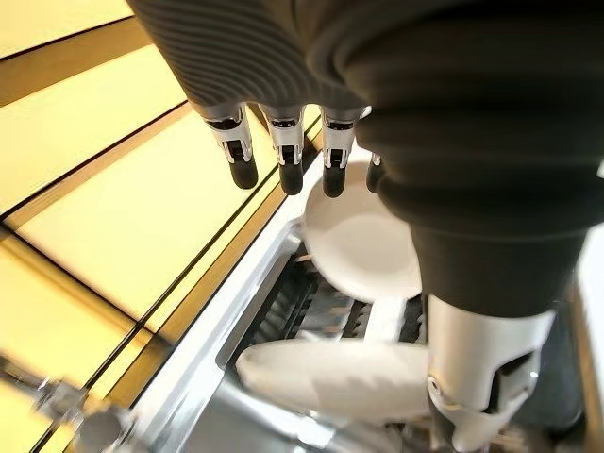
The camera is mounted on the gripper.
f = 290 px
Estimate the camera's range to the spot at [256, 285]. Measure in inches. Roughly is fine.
22 inches.
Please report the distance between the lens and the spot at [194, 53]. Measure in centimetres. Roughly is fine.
7 centimetres or so.
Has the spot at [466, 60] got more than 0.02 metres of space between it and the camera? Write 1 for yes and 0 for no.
1
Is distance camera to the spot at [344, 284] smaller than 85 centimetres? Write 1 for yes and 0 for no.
1
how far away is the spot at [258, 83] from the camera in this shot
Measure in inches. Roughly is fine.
Maybe 3 inches.
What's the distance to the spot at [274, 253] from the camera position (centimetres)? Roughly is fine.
I'd say 60 centimetres.
